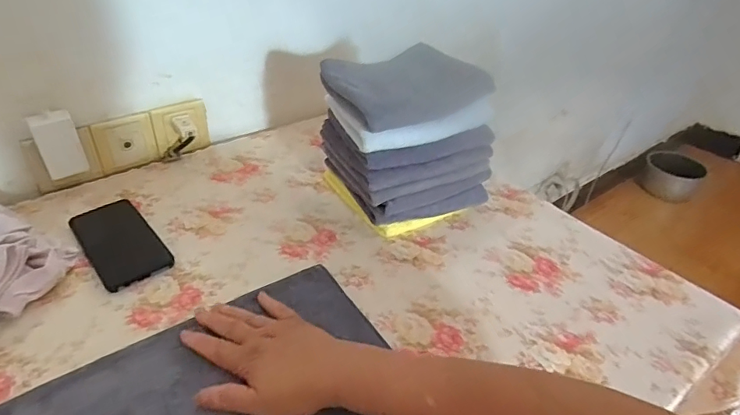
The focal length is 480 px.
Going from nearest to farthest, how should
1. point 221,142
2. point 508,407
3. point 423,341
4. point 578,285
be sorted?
1. point 508,407
2. point 423,341
3. point 578,285
4. point 221,142

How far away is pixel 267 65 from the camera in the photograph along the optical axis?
81.7cm

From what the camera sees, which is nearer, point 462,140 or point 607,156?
point 462,140

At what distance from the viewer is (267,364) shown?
41.4cm

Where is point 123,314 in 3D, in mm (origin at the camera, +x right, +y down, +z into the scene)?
(-261, 114, 503)

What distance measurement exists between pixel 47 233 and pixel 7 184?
125 mm

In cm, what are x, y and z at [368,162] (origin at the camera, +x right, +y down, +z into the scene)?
(-0.2, -5.4, 57.4)

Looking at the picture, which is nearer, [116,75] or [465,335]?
[465,335]

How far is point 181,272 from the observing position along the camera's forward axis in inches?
21.94

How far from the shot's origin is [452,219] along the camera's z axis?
67.6 centimetres

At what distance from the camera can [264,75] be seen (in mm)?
822

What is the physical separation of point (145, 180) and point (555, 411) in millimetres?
626

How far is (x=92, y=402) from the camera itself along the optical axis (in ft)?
1.349

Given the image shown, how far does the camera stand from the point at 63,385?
1.377ft

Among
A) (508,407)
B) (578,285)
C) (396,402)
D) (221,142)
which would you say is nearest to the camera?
(508,407)

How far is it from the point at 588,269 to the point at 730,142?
91.87 inches

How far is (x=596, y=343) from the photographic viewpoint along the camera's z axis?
516 millimetres

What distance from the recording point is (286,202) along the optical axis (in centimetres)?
67.9

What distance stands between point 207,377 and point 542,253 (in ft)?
1.395

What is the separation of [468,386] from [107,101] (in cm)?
62.3

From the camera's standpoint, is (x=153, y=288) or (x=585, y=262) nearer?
(x=153, y=288)

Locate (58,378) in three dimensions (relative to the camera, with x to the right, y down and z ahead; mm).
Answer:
(-281, 154, 427)

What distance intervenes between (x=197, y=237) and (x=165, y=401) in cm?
23.4
